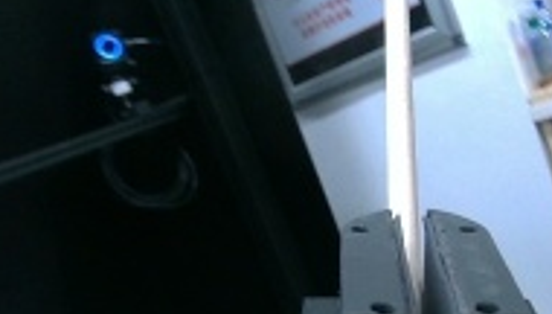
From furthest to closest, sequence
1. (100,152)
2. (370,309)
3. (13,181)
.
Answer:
(100,152), (13,181), (370,309)

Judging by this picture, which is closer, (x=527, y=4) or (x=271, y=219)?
(x=527, y=4)

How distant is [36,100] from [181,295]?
60.4 centimetres

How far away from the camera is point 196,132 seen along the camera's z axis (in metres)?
1.795

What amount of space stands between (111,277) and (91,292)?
6.2 centimetres

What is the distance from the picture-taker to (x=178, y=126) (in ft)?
5.859

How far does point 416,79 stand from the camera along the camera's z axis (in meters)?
1.662

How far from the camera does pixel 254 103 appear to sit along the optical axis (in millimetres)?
1725

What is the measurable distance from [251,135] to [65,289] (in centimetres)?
61.0

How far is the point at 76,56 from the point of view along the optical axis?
5.375 feet

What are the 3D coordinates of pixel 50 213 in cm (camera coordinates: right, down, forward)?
(-52.0, 13.7, 154.7)

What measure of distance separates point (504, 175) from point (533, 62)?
0.960 feet

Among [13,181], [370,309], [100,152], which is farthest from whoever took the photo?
[100,152]

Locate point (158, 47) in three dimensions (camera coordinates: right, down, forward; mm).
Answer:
(-301, -282, 1754)

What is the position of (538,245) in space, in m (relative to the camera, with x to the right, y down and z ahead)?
(0.697, 0.232, 1.588)

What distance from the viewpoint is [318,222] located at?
1740 millimetres

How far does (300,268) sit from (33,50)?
2.857 feet

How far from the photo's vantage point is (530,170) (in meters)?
1.533

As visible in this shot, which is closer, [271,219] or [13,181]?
[13,181]

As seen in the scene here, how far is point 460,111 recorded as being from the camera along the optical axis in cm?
160.7

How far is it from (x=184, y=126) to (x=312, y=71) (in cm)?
39.8

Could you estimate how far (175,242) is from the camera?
68.46 inches

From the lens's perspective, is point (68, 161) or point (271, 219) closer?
point (68, 161)
